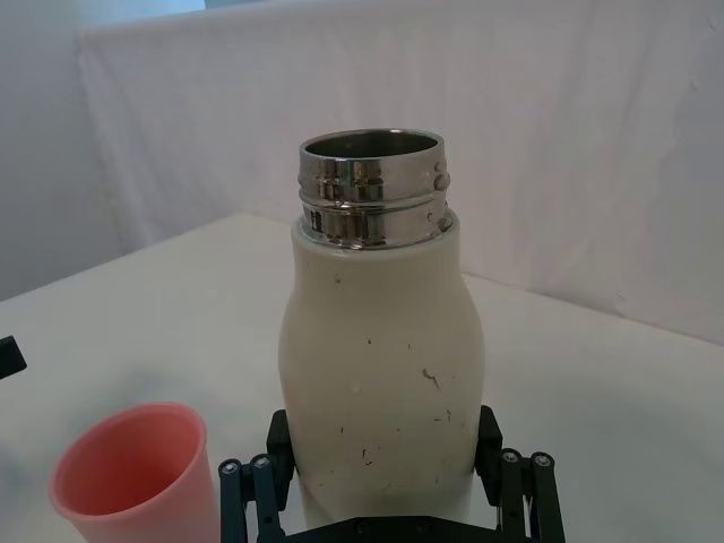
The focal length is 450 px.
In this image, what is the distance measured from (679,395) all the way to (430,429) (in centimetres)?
30.5

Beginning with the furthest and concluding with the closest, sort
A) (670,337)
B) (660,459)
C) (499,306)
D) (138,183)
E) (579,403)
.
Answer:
1. (138,183)
2. (499,306)
3. (670,337)
4. (579,403)
5. (660,459)

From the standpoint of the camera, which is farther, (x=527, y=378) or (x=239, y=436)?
(x=527, y=378)

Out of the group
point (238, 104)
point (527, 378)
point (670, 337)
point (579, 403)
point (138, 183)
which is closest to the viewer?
point (579, 403)

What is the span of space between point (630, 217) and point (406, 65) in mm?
267

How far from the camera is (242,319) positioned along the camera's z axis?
471mm

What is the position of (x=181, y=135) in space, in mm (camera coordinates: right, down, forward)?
(-314, -244, 752)

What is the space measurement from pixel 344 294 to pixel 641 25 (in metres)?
0.363

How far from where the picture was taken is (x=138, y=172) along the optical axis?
88.4cm

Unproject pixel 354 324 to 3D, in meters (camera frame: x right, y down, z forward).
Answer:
(-0.003, 0.012, 0.117)

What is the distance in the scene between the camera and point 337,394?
0.407 feet

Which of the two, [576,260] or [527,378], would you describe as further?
[576,260]

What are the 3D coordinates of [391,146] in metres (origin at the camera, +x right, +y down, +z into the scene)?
(0.008, -0.040, 0.135)

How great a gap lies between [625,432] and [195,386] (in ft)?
1.101

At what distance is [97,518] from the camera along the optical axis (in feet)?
0.594

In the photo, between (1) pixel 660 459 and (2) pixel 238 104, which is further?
(2) pixel 238 104

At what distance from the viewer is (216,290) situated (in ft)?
1.755

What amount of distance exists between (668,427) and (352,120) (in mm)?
436

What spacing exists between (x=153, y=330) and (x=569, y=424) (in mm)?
400

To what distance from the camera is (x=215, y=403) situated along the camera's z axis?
1.184 feet

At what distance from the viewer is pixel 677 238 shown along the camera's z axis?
37.2cm

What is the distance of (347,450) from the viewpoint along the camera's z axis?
13.1cm

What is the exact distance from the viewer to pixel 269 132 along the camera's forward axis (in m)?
0.631
